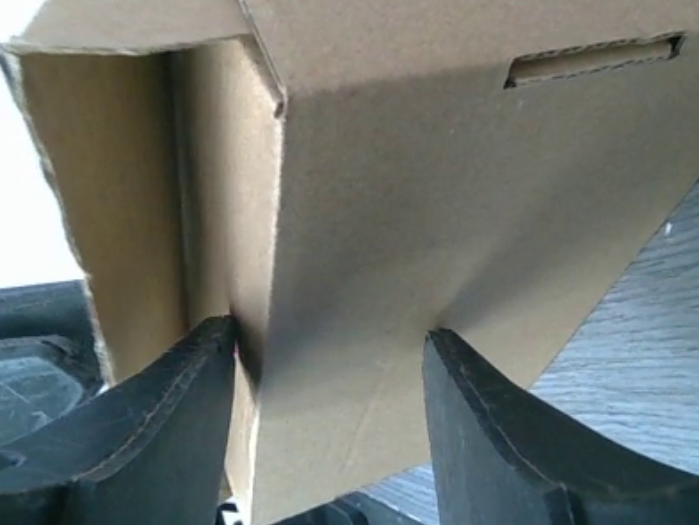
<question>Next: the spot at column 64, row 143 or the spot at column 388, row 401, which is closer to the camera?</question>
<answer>The spot at column 64, row 143.</answer>
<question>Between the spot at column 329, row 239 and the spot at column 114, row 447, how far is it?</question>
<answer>0.039 m.</answer>
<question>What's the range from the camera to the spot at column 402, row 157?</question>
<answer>0.090 m.</answer>
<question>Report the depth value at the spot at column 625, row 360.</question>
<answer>0.171 m.</answer>
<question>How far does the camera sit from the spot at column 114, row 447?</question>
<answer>0.083 m.</answer>
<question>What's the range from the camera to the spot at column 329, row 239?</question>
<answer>0.098 m.</answer>
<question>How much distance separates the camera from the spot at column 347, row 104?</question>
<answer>0.079 m.</answer>
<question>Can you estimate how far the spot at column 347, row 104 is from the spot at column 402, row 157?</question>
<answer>0.014 m.</answer>
